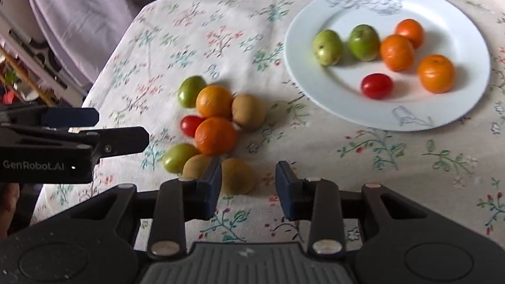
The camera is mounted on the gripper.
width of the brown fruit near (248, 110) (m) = 0.027
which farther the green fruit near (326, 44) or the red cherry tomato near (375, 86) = green fruit
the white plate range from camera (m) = 0.181
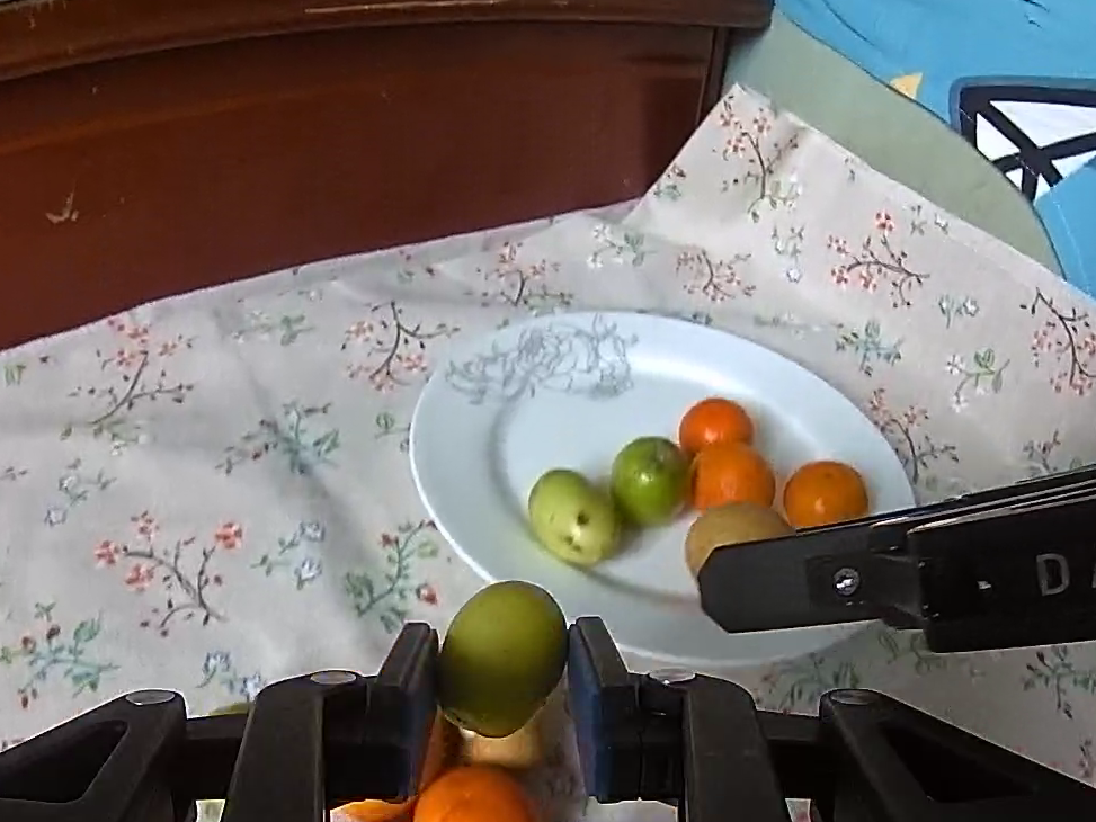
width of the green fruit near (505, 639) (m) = 0.022
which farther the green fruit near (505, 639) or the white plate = white plate
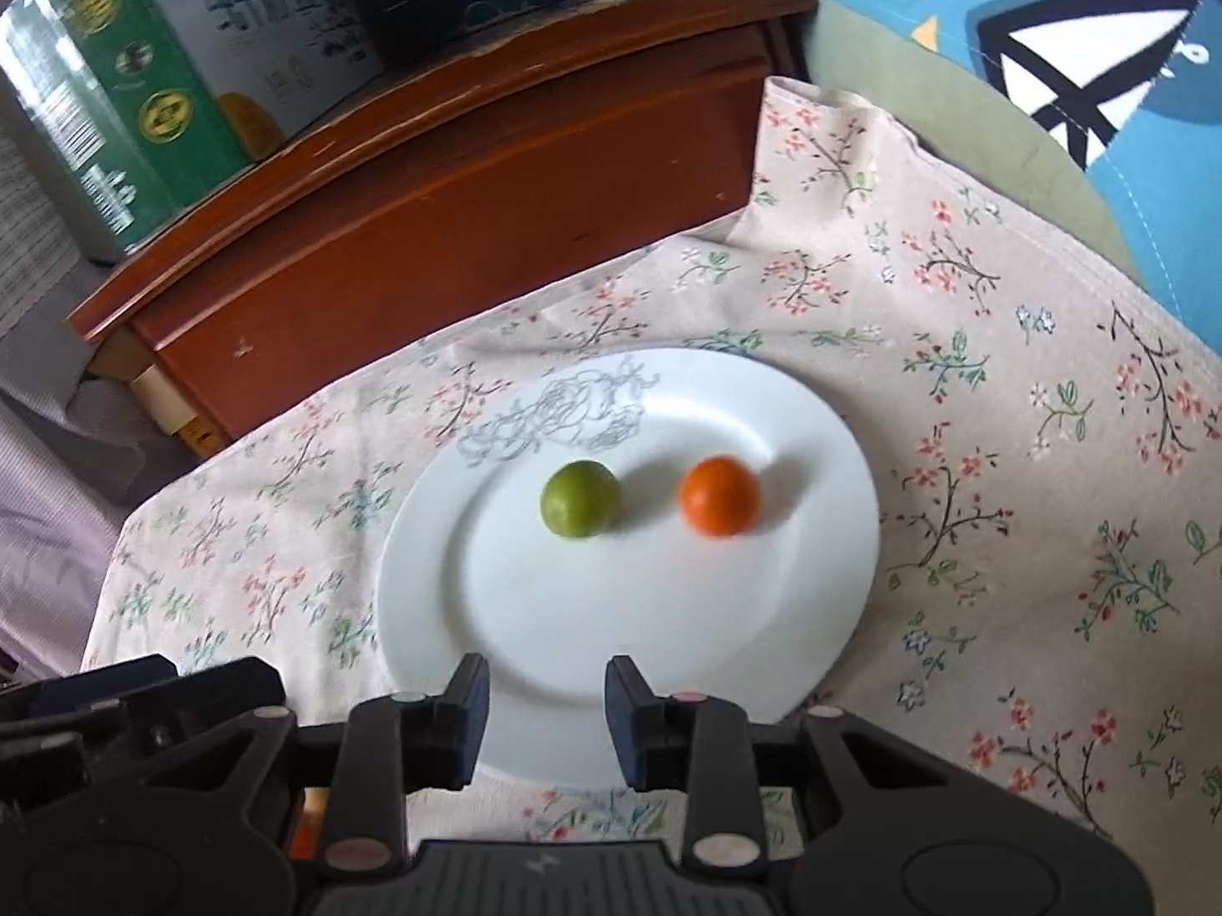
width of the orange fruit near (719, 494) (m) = 0.030
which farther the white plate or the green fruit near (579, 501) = green fruit
